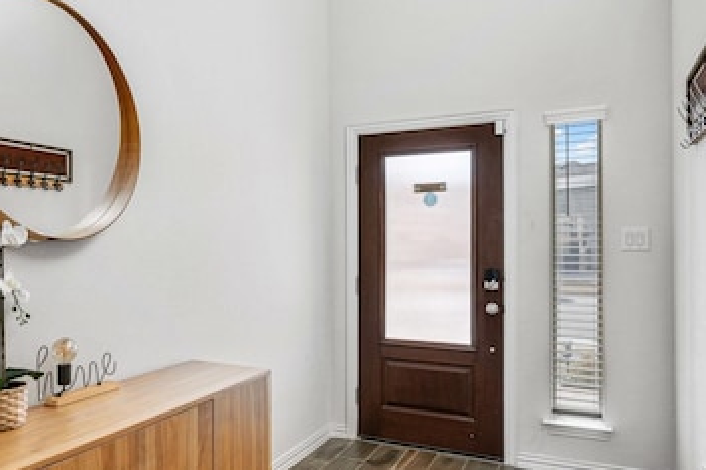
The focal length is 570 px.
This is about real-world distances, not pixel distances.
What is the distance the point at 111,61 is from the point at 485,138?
2359 mm

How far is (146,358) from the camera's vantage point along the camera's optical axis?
2208 millimetres

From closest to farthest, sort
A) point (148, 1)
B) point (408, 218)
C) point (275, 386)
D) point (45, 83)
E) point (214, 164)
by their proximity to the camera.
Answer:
1. point (45, 83)
2. point (148, 1)
3. point (214, 164)
4. point (275, 386)
5. point (408, 218)

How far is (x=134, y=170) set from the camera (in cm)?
213

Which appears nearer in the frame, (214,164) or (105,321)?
(105,321)

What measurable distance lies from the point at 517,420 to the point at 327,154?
2082 mm

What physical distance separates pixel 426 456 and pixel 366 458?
0.38m

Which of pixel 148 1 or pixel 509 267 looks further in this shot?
pixel 509 267

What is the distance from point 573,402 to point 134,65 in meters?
3.04

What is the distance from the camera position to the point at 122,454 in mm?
1531

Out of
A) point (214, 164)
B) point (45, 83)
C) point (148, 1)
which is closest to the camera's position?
point (45, 83)

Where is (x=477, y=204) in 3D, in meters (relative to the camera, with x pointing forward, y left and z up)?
(3.69, -0.73, 0.18)

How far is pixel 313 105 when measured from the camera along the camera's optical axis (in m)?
3.81

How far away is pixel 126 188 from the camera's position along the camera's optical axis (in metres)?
2.09

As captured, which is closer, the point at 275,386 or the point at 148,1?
the point at 148,1

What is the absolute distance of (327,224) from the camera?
397cm

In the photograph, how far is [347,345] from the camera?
3946 millimetres

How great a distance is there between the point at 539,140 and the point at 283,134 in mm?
1511

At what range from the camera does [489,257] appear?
366cm

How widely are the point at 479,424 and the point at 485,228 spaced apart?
3.98ft

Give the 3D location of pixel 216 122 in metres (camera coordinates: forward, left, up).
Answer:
(2.75, 0.69, 0.56)

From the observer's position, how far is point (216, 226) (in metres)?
2.73

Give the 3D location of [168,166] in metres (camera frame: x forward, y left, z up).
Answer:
(2.40, 0.82, 0.30)
